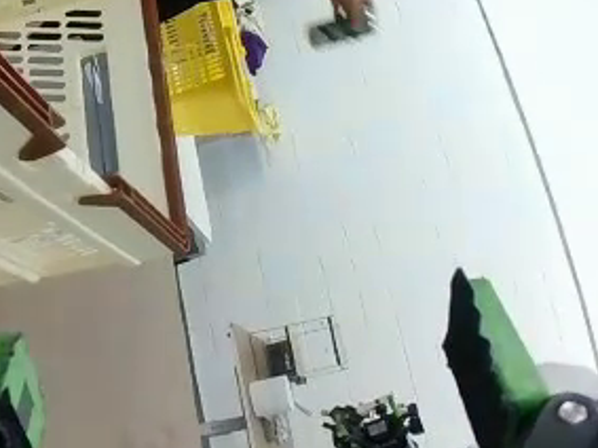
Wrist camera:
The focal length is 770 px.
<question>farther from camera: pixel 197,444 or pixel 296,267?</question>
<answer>pixel 296,267</answer>
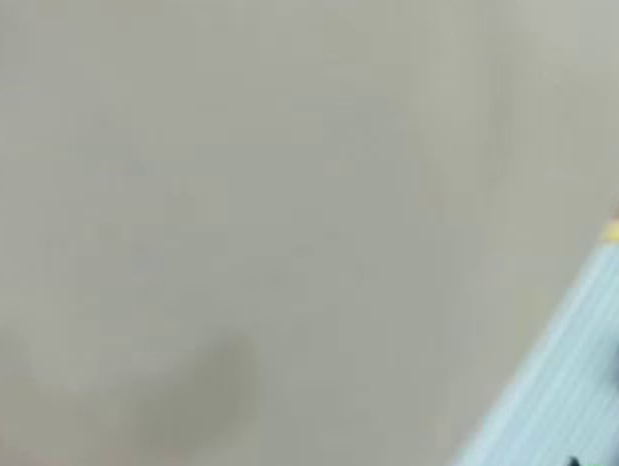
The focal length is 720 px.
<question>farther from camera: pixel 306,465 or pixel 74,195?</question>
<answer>pixel 306,465</answer>
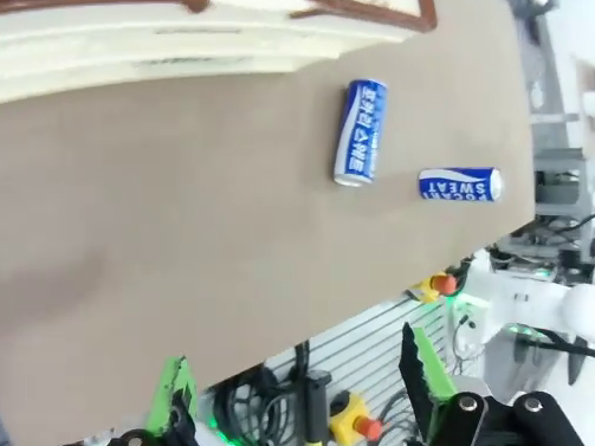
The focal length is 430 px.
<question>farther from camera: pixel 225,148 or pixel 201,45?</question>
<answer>pixel 225,148</answer>
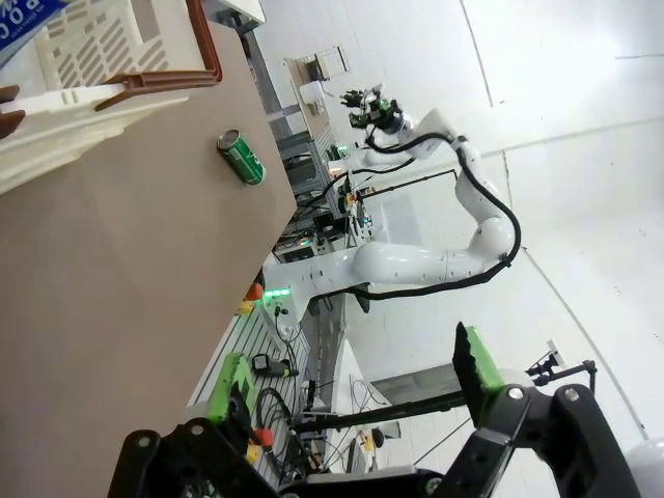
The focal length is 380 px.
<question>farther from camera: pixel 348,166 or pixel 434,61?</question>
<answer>pixel 434,61</answer>
